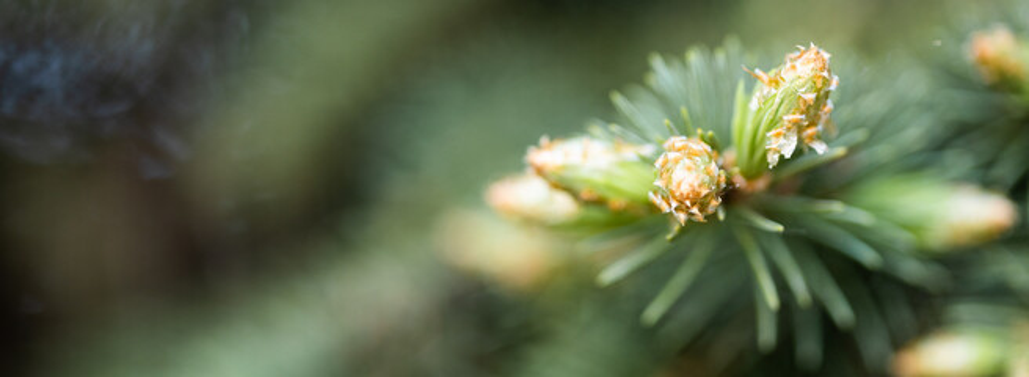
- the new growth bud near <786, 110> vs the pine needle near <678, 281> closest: The new growth bud
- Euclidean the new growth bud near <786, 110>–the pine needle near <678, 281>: 0.044m
